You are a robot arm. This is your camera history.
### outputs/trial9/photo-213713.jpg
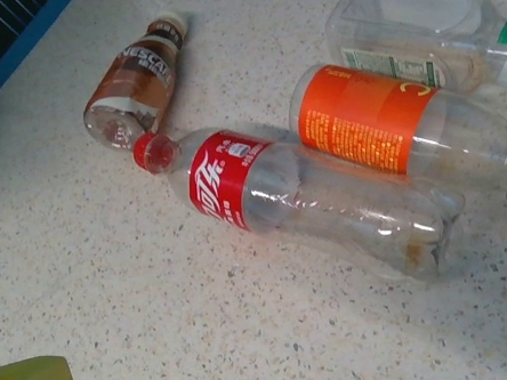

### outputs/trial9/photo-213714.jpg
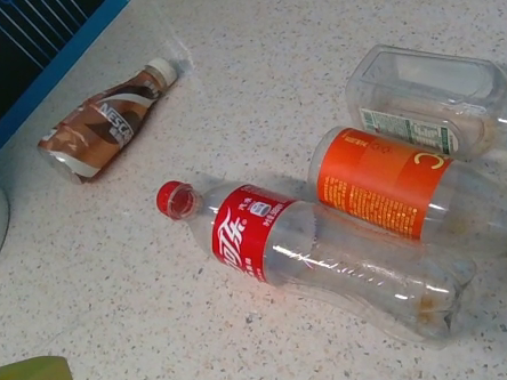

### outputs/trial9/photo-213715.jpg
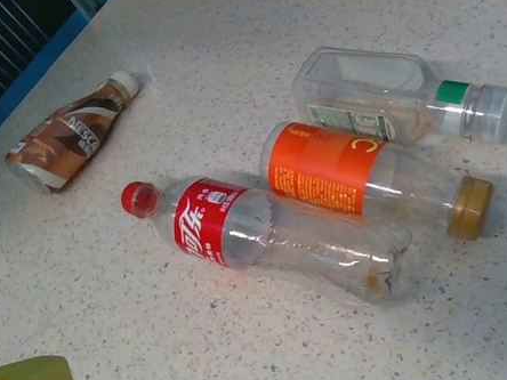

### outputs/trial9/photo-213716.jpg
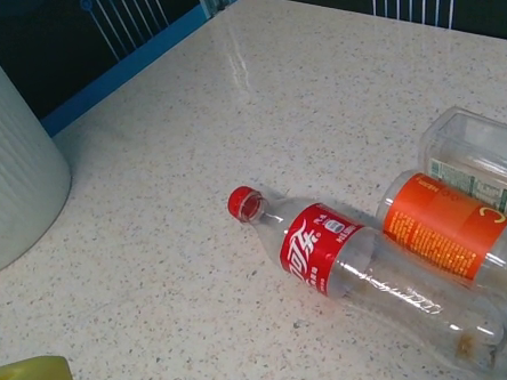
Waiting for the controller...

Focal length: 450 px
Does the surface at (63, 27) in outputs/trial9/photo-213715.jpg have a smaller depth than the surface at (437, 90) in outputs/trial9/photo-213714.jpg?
no
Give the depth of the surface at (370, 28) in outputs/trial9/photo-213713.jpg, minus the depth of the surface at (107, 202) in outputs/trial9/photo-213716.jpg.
-20.1 centimeters
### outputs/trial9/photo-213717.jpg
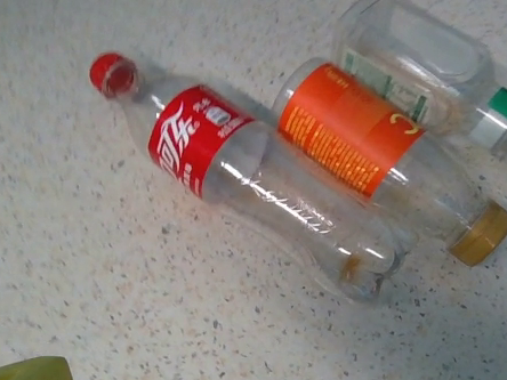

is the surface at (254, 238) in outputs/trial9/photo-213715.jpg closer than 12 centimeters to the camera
no
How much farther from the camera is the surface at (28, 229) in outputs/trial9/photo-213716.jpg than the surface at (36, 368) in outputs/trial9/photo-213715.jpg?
39.5 centimeters
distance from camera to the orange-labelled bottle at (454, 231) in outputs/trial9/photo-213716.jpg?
29.7 centimeters
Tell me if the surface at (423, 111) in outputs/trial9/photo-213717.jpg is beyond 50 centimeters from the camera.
no
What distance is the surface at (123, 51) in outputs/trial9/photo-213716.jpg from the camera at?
74.6 centimeters
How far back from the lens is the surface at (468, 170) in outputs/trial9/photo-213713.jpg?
24.7 centimeters
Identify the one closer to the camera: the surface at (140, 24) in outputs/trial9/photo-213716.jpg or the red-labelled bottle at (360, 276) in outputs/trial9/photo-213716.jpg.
the red-labelled bottle at (360, 276) in outputs/trial9/photo-213716.jpg
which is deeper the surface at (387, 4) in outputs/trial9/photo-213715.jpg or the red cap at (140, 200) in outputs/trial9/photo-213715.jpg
the surface at (387, 4) in outputs/trial9/photo-213715.jpg
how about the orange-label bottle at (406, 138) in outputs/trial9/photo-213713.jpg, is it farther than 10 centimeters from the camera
yes
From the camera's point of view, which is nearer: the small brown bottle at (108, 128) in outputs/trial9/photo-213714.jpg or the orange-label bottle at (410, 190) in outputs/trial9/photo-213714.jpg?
the orange-label bottle
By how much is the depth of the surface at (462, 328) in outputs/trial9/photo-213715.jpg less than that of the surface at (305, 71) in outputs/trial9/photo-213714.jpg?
18.5 centimeters
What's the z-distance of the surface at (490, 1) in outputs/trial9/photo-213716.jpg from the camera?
50.1 centimeters
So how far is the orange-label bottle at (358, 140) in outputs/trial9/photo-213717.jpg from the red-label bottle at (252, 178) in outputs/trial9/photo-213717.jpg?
6.6 centimeters
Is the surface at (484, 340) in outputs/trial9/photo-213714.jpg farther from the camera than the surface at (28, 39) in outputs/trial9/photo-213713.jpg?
no
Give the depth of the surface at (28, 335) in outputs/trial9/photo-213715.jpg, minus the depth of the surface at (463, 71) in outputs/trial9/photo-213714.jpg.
10.5 centimeters
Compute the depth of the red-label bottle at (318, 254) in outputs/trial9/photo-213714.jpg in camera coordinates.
27.9 centimeters
